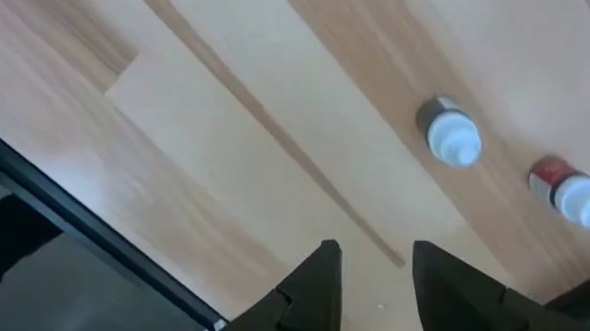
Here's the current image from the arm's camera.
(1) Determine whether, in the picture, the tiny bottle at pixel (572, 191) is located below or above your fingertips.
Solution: Above
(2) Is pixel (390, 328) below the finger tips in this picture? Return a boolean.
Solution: True
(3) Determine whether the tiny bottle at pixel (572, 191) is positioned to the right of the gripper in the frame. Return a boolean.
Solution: True
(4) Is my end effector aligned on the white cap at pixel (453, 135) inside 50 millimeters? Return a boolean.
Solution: True
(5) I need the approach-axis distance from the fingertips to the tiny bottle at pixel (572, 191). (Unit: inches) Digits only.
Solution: 1.7
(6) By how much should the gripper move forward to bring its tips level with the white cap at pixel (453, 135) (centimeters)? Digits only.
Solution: 4.0
